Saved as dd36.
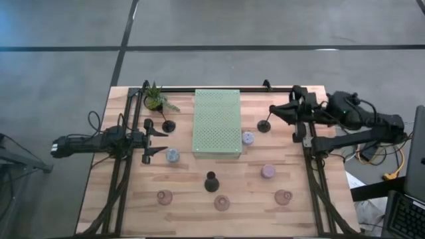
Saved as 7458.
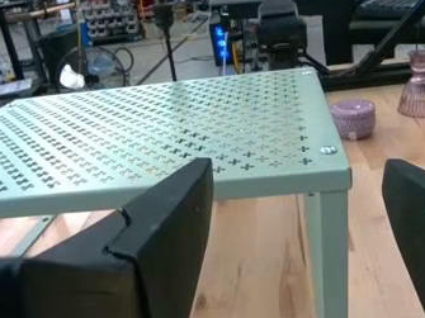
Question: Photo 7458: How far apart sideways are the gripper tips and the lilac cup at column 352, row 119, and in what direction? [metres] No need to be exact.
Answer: 0.10 m to the right.

